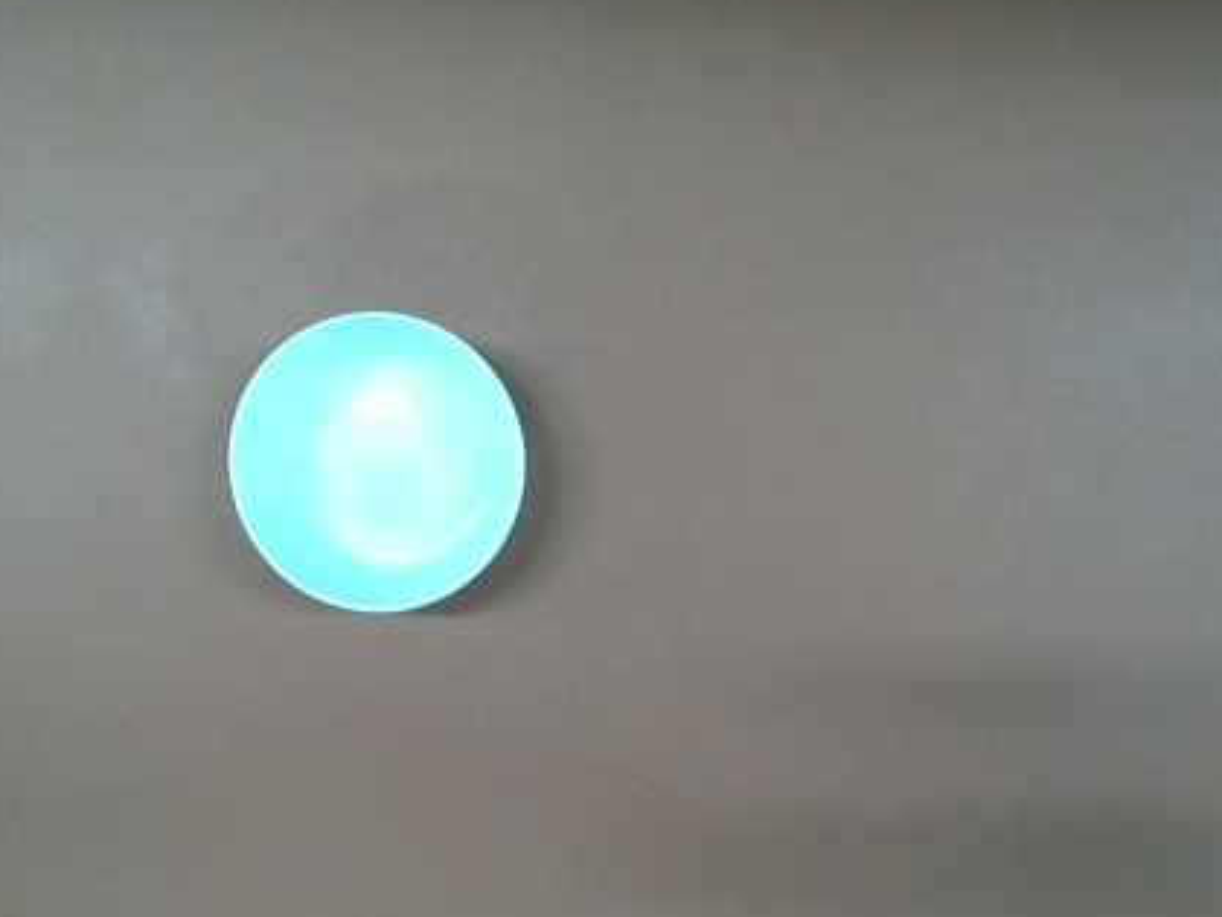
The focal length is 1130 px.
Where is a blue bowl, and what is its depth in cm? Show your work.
Position in the image: (379, 464)
Opposite edges: (228, 462), (528, 462)
Span in pixels = 528 - 228 = 300 px
Actual span ≈ 12.5 cm
Depth = focal length * actual span / span in pixels = 1130 * 12.5 / 300 = 47.1 cm
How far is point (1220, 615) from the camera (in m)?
0.483
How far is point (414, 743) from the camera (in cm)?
50.9
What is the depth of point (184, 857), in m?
0.521
